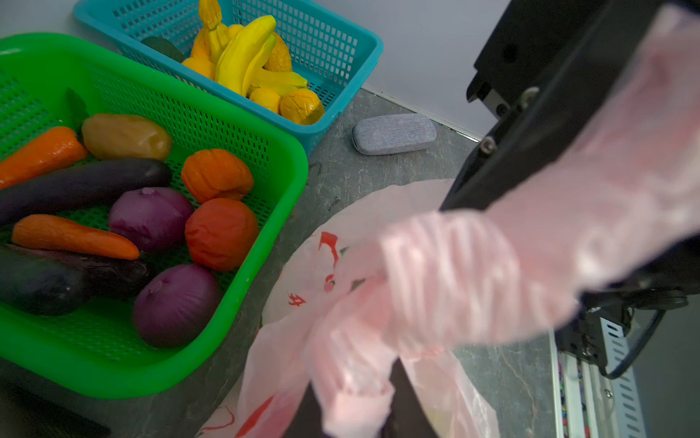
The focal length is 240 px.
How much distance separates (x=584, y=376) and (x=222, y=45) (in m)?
0.703

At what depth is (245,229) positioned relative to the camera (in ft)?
0.878

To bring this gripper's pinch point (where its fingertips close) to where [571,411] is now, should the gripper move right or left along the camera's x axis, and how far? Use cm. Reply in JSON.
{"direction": "right", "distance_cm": 27.9}

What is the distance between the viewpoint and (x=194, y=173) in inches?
10.89

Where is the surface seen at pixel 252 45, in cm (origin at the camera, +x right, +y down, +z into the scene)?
(-15.0, -23.5, 36.3)

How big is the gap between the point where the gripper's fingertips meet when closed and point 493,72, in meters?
0.128

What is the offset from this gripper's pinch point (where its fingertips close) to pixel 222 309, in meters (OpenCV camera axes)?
(-0.106, 0.021, 0.106)

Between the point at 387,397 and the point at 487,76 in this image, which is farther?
the point at 487,76

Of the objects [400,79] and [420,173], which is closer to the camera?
[420,173]

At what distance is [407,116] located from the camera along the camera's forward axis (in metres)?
0.453

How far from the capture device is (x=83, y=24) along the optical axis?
13.03 inches

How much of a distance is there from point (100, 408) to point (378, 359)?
322 mm

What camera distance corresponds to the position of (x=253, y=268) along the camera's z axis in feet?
0.714

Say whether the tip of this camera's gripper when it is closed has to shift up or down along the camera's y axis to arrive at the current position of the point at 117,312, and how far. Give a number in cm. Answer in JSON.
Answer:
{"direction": "down", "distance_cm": 4.2}

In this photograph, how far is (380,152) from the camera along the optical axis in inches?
16.74

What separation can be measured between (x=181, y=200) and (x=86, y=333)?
0.135 meters

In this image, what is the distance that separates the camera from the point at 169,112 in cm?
31.1

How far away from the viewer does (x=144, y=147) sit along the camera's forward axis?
0.993 ft

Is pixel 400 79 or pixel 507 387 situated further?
pixel 400 79

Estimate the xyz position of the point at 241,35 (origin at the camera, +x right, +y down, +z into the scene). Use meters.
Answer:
(-0.161, -0.240, 0.350)

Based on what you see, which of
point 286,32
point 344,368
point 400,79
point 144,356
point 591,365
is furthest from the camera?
point 400,79

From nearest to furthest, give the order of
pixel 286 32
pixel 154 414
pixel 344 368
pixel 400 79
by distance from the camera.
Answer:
pixel 344 368 → pixel 154 414 → pixel 286 32 → pixel 400 79

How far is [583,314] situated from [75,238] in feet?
2.104

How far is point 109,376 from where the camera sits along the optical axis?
168 millimetres

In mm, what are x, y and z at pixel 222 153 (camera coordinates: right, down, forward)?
(-156, -69, 292)

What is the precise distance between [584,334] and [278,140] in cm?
49.4

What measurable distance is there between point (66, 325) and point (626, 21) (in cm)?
35.7
